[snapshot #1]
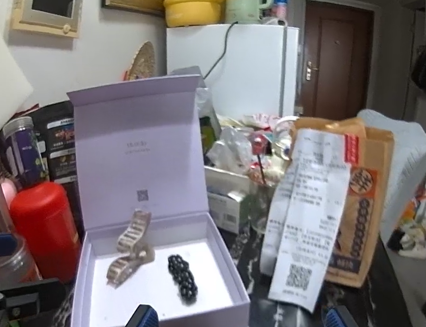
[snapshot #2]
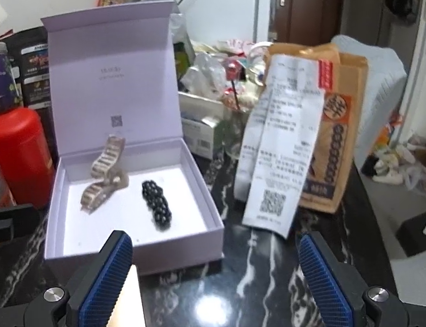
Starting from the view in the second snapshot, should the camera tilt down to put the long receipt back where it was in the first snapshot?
no
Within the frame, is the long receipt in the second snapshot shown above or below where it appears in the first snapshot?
above
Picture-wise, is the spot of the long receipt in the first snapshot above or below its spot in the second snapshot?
below
